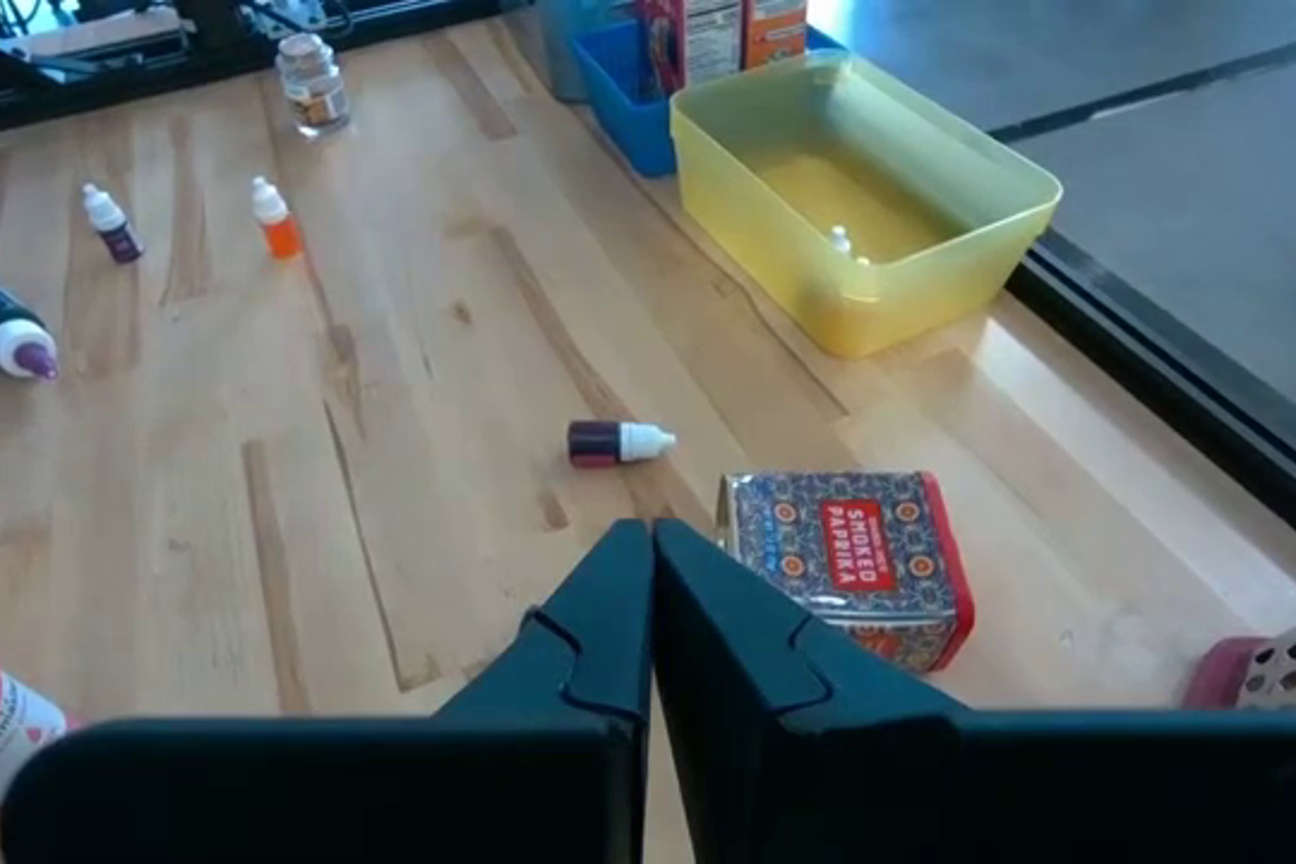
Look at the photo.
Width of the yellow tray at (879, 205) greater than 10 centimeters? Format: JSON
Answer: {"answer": true}
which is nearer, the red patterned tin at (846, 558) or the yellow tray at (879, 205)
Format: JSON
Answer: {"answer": "red patterned tin"}
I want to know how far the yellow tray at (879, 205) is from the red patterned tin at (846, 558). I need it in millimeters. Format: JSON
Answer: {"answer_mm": 283}
